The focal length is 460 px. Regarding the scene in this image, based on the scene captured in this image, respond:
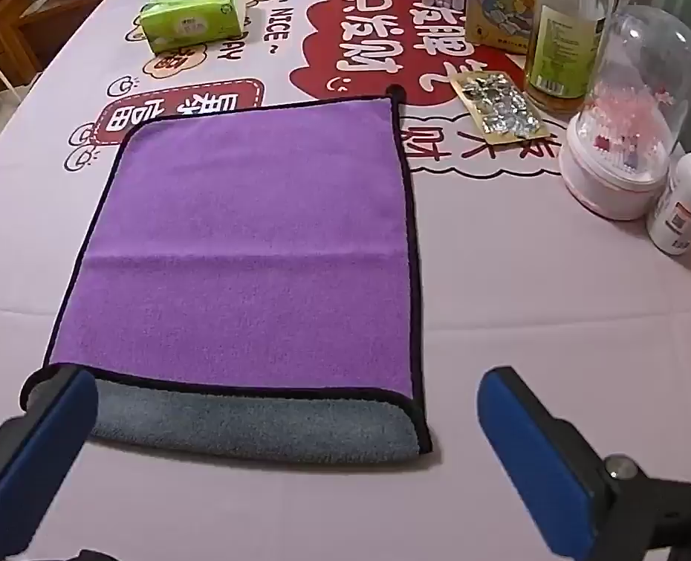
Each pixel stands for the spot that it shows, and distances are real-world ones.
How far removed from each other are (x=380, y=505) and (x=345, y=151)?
29.8 cm

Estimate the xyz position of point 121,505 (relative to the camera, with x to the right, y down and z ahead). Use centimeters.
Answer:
(-15.0, 16.3, 26.2)

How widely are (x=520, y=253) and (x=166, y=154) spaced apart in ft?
1.14

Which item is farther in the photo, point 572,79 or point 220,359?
point 572,79

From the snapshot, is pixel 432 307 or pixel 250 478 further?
pixel 432 307

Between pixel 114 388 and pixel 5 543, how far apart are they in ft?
0.89

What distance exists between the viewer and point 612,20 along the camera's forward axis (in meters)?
0.27

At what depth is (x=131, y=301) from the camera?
1.116 ft

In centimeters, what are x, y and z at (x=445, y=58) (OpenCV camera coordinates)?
(12.5, -25.7, 48.2)

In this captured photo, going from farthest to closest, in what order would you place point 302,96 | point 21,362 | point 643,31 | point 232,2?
point 232,2
point 302,96
point 21,362
point 643,31

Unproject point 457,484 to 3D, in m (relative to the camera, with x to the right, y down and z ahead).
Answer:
(0.074, 0.132, 0.266)

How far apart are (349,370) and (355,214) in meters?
0.13

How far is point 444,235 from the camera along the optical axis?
36.1cm

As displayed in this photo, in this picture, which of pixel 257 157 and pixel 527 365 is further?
pixel 257 157

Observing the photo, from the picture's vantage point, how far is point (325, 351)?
1.030ft

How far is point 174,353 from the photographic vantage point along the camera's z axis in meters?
0.32

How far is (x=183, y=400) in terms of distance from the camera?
294 mm

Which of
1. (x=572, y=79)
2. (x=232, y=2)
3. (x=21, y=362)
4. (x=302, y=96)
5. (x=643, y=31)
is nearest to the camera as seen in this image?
(x=643, y=31)

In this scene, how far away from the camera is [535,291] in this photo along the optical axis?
13.02 inches

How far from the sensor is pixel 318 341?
318 millimetres

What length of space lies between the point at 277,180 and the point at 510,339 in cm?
23.7

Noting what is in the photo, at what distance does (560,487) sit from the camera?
75 mm

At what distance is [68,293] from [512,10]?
557 mm
